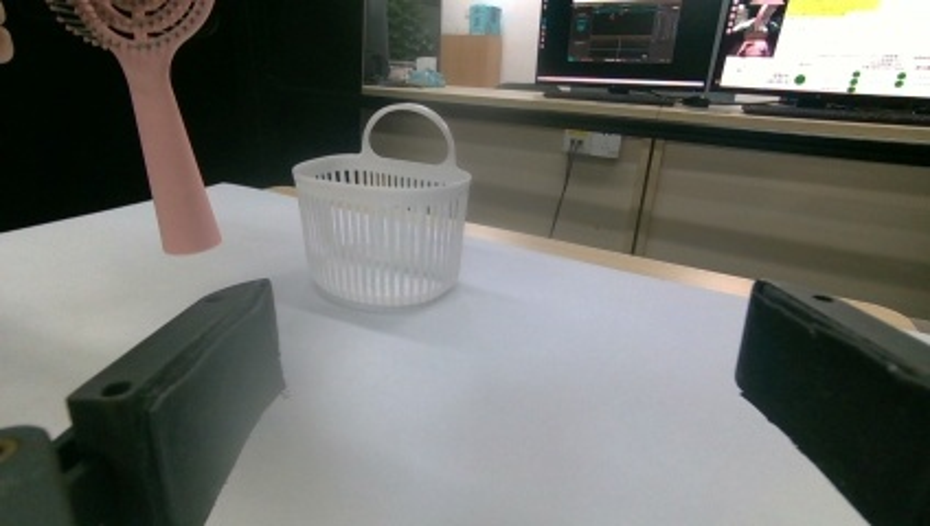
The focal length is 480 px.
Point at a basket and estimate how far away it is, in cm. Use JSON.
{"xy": [380, 224], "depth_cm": 32.9}
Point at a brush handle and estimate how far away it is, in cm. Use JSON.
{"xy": [165, 165], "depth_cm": 24.8}
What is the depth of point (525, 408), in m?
0.262
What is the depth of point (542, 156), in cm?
154.5
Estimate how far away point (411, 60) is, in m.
2.301
